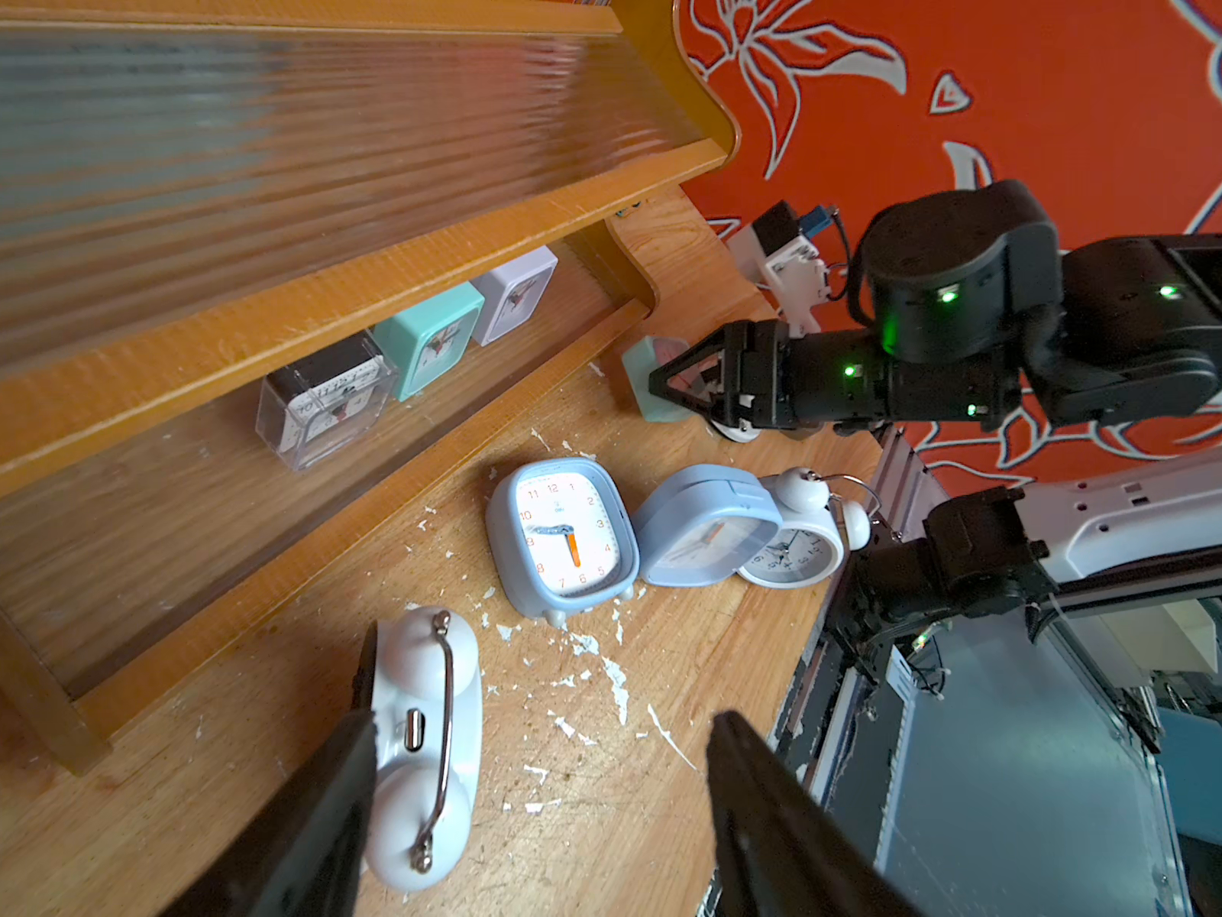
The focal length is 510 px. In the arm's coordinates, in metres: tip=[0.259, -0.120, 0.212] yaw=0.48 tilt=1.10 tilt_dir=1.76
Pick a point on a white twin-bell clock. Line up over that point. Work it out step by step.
White twin-bell clock: at (421, 746)
Spot straight below the gripper: (333, 765)
Error right in the picture ≈ 0.013 m
Error up in the picture ≈ 0.004 m
Picture right, in the arm's axes = (cos(yaw), sin(yaw)) = (cos(0.48), sin(0.48)) = (0.887, 0.462)
Picture up, in the arm's axes = (-sin(yaw), cos(yaw)) = (-0.462, 0.887)
Move = error right × picture right + error up × picture up = 0.013 × (0.887, 0.462) + 0.004 × (-0.462, 0.887) = (0.010, 0.010) m
New position = tip + move = (0.259, -0.120) + (0.010, 0.010) = (0.269, -0.110) m
Distance to move = √(0.010² + 0.010²) = 0.014 m
Already lined up (within 0.02 m)? 0.014 < 0.02, so yes
